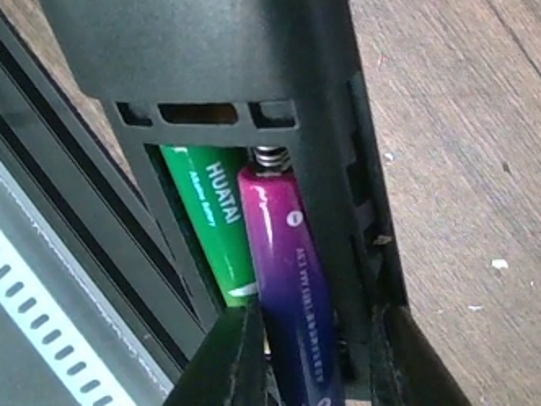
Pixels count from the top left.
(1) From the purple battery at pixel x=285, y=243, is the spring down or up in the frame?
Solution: up
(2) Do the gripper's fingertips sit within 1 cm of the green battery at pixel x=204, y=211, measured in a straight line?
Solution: no
